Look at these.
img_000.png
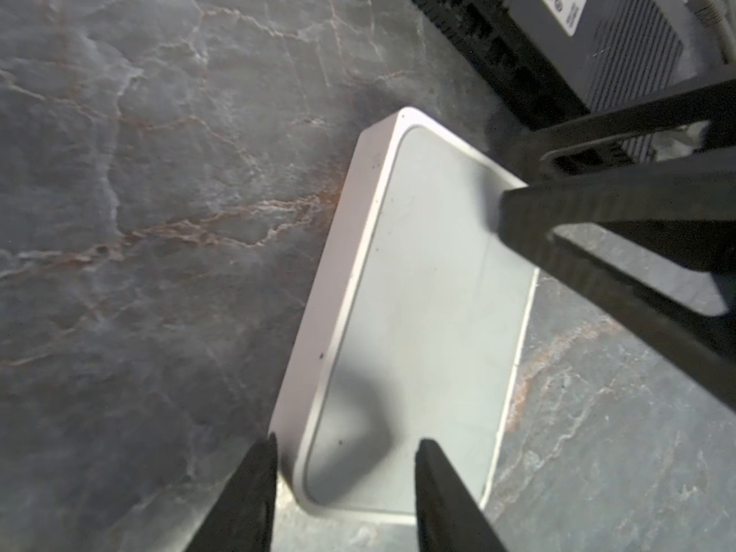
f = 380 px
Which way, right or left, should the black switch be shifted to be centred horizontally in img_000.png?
left
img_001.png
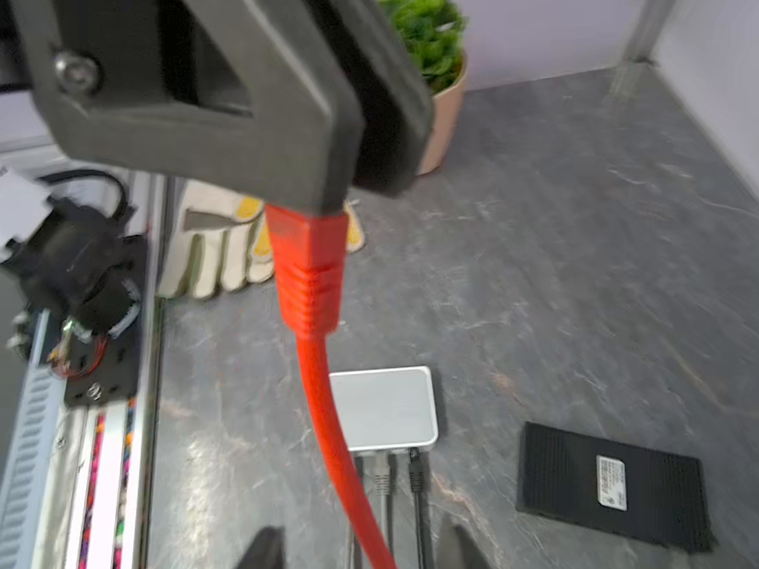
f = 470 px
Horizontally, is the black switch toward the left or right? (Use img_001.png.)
right
